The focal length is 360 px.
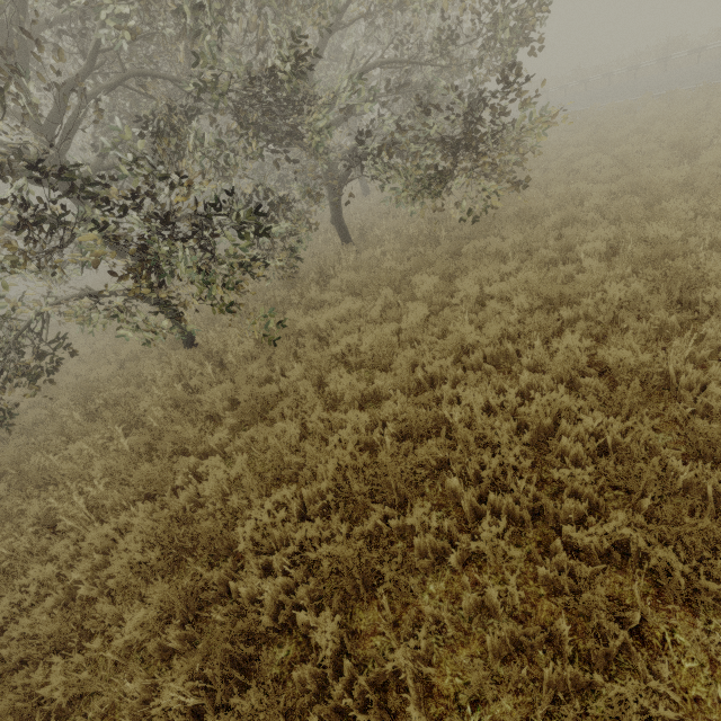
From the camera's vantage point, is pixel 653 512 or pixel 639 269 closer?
pixel 653 512

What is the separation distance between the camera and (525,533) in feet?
11.8

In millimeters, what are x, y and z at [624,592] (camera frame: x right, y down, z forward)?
(2188, 1918, 2986)

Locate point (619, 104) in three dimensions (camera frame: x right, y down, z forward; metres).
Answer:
(13.96, -13.84, 19.47)

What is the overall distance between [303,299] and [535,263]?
557 centimetres

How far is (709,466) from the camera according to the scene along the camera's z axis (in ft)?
11.3

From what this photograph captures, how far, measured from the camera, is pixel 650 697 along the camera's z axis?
8.14 ft

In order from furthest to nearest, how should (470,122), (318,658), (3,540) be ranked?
(470,122), (3,540), (318,658)

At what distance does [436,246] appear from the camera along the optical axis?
1084 cm

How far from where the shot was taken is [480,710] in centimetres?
269

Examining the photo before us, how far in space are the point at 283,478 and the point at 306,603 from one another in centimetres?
198

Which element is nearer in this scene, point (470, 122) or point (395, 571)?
point (395, 571)

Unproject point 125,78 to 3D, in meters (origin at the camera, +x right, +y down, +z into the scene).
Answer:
(-4.47, -5.37, 6.86)

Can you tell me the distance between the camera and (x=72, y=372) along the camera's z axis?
11.3m

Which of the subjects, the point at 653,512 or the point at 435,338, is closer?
the point at 653,512

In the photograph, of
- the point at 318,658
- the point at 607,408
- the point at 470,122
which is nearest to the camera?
the point at 318,658

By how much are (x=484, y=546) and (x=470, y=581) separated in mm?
323

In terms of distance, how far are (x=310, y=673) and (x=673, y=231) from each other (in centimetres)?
826

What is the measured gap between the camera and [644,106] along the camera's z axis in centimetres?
1691

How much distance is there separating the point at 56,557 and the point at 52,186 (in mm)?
5099

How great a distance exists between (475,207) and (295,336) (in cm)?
503

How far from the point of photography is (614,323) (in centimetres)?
566

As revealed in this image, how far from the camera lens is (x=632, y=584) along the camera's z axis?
2.75 m
